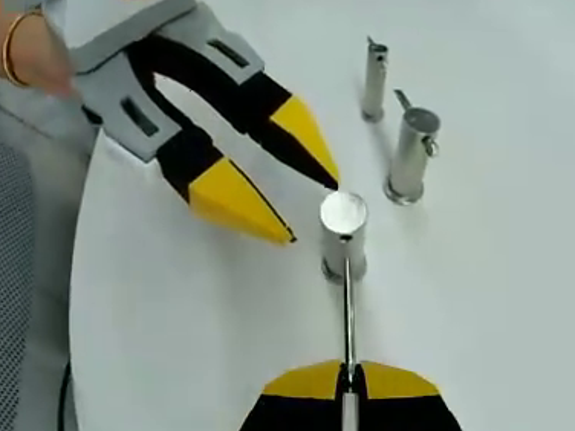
Q: Let me know whether pixel <305, 329> is farther from the camera than 2.9 in. (yes/no)
A: Yes.
Q: Tell me the distance from the viewpoint to the bare metal pin located at <344, 236>. Use inches.
A: Approx. 4.9 in.
Q: Depth of pixel <435, 68> from the viewer, in inches?
A: Approx. 10.3 in.
